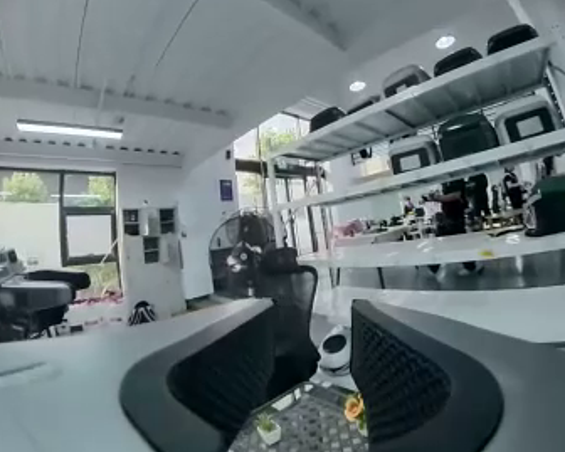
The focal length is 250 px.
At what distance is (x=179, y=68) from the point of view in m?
2.109

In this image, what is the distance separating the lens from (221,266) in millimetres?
5007

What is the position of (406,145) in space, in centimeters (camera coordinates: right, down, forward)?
(72.6, -46.1, 132.2)

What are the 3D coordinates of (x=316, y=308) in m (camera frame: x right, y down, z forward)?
(0.250, 0.624, 1.891)

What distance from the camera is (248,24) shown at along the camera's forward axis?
1633 millimetres

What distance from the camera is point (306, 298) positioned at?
155.3cm

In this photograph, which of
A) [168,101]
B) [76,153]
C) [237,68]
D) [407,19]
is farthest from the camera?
[76,153]

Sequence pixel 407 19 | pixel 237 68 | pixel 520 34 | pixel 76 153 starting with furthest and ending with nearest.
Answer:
pixel 76 153 → pixel 237 68 → pixel 407 19 → pixel 520 34

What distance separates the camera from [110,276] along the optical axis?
13.719 feet

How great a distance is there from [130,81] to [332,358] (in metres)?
3.088

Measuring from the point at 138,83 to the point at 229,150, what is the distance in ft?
11.631

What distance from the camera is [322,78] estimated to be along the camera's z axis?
2183 mm

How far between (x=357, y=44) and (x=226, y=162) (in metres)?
4.386

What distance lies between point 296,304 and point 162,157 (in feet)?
13.361

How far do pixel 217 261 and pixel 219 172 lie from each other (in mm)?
1967

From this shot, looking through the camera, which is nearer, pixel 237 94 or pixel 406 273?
pixel 237 94

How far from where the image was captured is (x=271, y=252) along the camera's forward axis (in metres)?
1.821

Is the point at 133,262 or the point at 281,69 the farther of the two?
the point at 133,262

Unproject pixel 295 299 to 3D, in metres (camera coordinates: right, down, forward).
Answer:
(0.075, 0.471, 1.611)

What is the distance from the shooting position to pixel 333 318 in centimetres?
166.1

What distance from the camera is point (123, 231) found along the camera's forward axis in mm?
3892

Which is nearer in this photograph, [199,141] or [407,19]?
[407,19]

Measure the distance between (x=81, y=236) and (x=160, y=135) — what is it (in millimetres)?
2288
